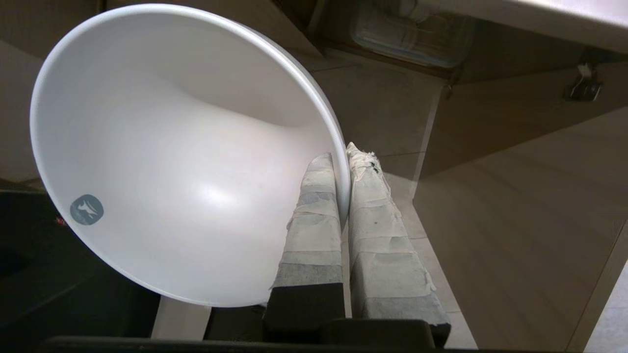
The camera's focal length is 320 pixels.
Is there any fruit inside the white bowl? No, it's empty
Which object has the greater depth, the surface at [123, 40] or the surface at [278, 119]? Tell me briefly. The surface at [278, 119].
What's the z-distance of the surface at [115, 195] from the camera? A rough figure will do. Answer in a sentence. It's roughly 0.15 meters from the lens.
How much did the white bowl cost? Can't tell from the photo
Which is farther out, the surface at [573, 125] or the white dish @ [162, 147]? Tell me briefly. Probably the surface at [573, 125].
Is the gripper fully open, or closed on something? Closed on the bowl's rim
Along the camera's depth axis, how much farther is the surface at [611, 89] than the surface at [74, 212]? A rough figure will do. Tell me briefly. About 0.18 meters.
